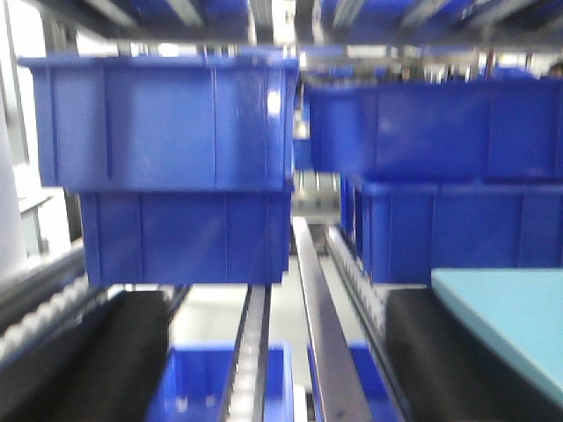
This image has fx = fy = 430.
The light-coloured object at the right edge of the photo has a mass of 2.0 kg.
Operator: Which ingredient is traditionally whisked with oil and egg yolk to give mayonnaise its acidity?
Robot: Vinegar or lemon juice
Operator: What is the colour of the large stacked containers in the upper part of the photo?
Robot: Dark blue
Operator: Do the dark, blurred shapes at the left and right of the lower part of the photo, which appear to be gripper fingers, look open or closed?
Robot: Open
Operator: Depth reading at the steel divider rail @ (320,335) in inches? Roughly is fine. Number only.
Robot: 23
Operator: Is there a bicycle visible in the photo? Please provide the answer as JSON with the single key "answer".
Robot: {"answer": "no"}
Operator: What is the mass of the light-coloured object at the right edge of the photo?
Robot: 2.0 kg
